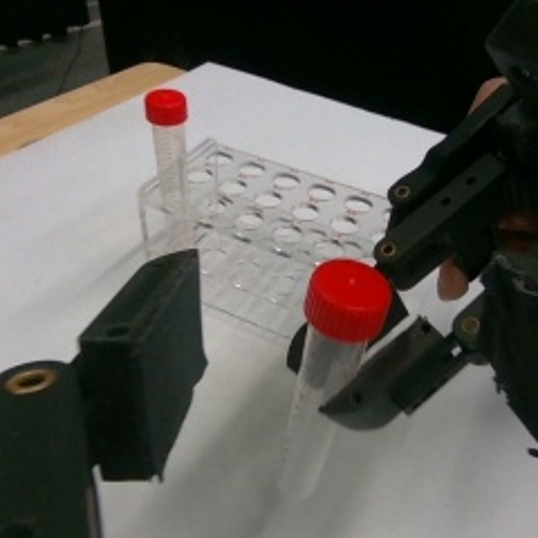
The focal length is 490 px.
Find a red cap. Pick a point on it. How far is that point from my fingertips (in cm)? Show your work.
Where the fingertips would meet: at (339, 301), depth ≈ 11.4 cm
Red cap: at (348, 290), depth ≈ 12.0 cm
Forward = object depth − fingertip depth = 12.0 − 11.4 = 0.6 cm
Right of the fingertips ≈ 0.3 cm
Down from the fingertips ≈ -0.2 cm
Distance = √(forward² + right² + down²) = √(0.6² + 0.3² + (-0.2)²) = 0.7 cm
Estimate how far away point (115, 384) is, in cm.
7.3
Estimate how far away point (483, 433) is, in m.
0.26
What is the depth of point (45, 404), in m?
0.06
